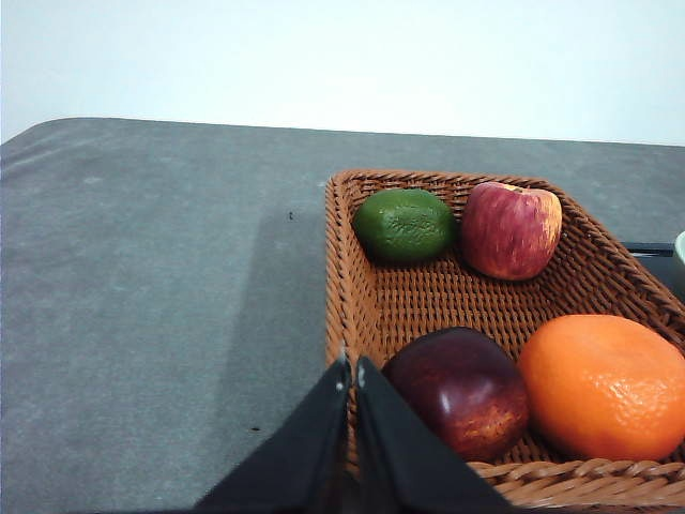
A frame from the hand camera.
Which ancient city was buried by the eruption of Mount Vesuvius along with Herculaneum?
Pompeii was buried along with Herculaneum in AD 79.
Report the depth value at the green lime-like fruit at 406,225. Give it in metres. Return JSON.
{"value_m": 0.356}
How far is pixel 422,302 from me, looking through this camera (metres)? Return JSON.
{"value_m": 0.347}
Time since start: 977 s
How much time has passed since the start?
977 s
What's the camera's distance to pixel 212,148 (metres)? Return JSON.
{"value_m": 0.626}
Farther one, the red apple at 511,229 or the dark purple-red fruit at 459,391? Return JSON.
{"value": "red apple"}
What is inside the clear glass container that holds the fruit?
It's a brown woven basket, not glass.
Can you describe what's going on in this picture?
A brown woven basket sits on a grey surface, holding a green, a red, a dark purple and an orange fruit. Dark gripper fingers reach in from the bottom edge, and the background is plain and pale.
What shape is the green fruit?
A rounded oval.
